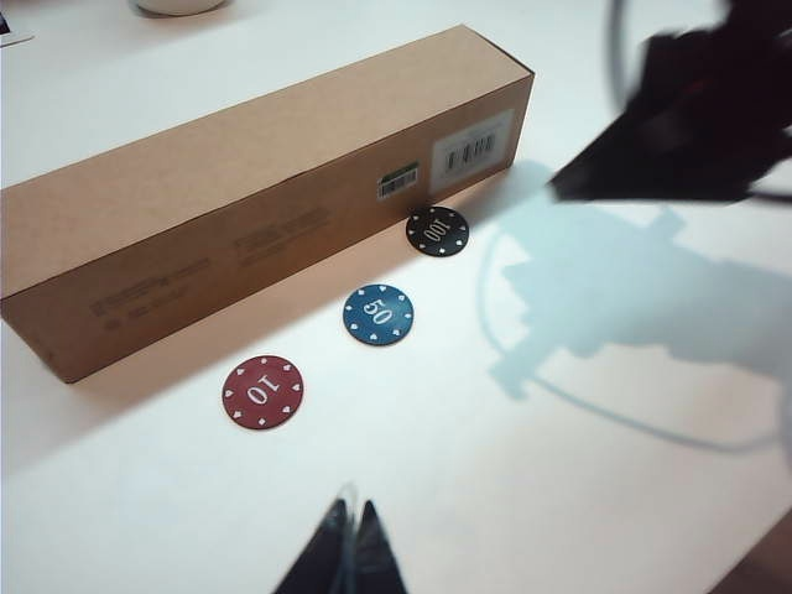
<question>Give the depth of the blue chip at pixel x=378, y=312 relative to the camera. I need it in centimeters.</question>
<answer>30.4cm</answer>
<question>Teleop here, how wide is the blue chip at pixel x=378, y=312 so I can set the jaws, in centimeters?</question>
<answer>3.7cm</answer>
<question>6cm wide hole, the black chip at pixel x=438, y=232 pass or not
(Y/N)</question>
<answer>Y</answer>
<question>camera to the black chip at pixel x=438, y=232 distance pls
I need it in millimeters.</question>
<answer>339mm</answer>
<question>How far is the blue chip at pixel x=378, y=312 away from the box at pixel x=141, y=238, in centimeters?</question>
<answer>12.1cm</answer>
